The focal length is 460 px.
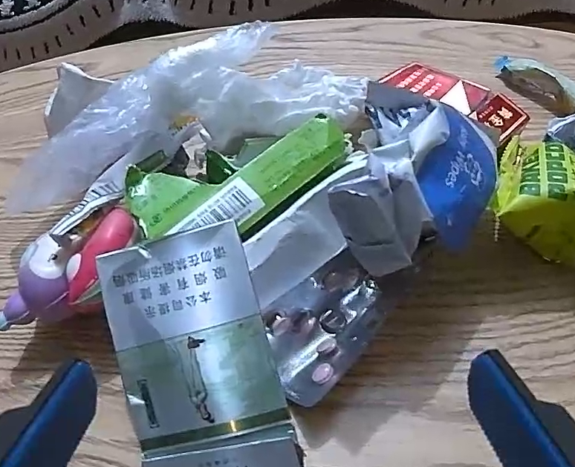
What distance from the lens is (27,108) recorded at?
359mm

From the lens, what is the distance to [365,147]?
20.5 cm

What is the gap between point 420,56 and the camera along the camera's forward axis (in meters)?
0.346

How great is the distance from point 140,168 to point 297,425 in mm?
135

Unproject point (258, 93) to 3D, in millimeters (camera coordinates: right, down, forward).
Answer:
(-15, -75, 237)

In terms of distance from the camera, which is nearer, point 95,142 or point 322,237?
point 322,237

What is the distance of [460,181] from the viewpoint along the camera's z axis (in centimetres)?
16.3

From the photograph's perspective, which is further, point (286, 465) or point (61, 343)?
point (61, 343)

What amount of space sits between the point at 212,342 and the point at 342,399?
0.197ft

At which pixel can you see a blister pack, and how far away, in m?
(326, 335), 0.172 m

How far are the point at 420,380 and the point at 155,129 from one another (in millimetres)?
163

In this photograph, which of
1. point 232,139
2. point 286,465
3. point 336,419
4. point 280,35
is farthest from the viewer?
point 280,35

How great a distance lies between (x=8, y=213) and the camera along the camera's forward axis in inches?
10.54

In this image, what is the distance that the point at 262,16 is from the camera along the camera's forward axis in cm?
73.2

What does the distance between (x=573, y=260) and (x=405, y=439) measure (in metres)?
0.119

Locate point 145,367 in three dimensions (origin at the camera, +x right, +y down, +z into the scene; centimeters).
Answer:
(-5.0, 4.7, 15.1)

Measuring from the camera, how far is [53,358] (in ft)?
0.638

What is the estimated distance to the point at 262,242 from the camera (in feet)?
0.577
